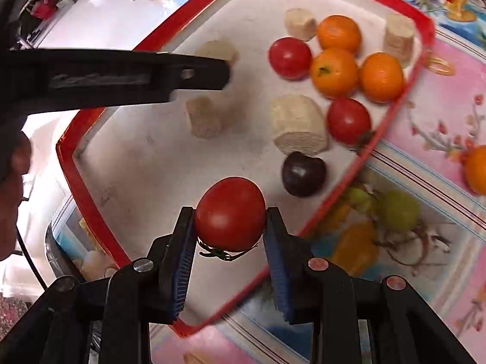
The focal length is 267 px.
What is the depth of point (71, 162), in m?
0.217
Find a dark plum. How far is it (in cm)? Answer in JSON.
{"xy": [303, 174], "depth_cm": 15.1}
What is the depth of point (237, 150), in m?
0.191
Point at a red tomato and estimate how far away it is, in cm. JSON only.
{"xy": [230, 213], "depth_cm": 10.4}
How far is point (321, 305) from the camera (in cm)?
6.0
